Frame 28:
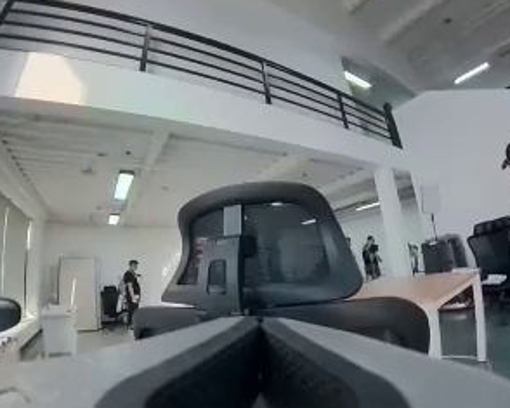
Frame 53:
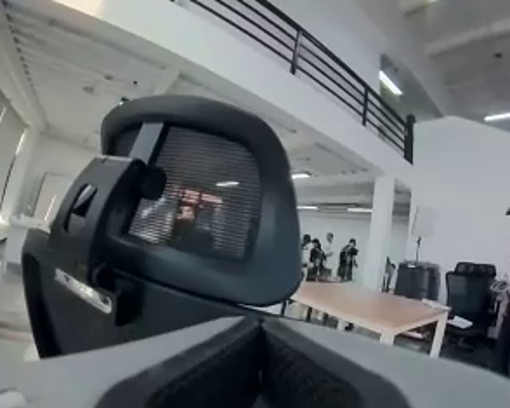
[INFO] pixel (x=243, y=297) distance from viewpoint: 0.21 metres
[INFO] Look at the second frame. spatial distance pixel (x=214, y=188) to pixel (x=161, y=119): 0.09 metres
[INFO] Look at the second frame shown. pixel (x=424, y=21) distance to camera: 4.25 metres
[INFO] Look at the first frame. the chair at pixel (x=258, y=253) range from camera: 0.38 metres
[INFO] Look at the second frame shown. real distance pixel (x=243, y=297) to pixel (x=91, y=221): 0.14 metres
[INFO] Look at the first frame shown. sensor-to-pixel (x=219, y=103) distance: 2.36 metres
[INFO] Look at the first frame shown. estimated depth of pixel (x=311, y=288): 0.35 metres
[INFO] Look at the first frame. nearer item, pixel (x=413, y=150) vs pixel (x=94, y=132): Pixel (x=94, y=132)
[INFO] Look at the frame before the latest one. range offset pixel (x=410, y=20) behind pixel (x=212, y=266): 4.40 metres
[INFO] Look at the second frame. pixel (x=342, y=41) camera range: 3.38 metres
